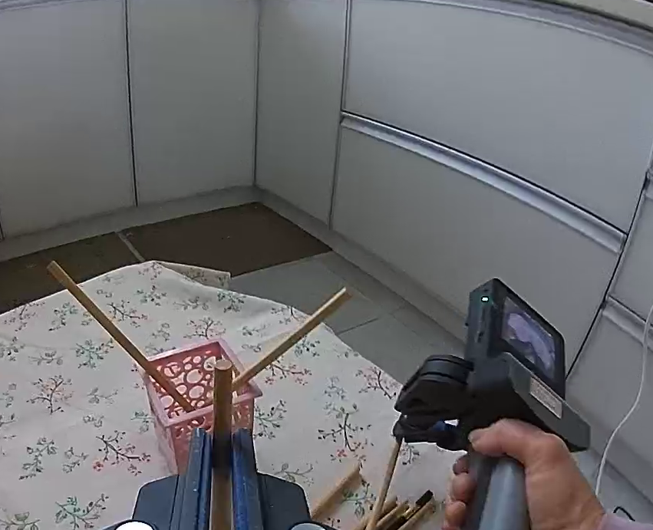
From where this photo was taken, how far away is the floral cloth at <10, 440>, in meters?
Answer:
about 0.352 m
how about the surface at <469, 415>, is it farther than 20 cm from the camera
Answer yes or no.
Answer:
yes
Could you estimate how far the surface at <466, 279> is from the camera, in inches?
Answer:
about 37.6 in
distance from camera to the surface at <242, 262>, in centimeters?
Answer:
about 123.3 cm
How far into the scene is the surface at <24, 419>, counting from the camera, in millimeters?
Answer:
about 378 mm
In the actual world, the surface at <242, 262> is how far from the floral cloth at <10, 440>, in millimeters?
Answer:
about 901 mm
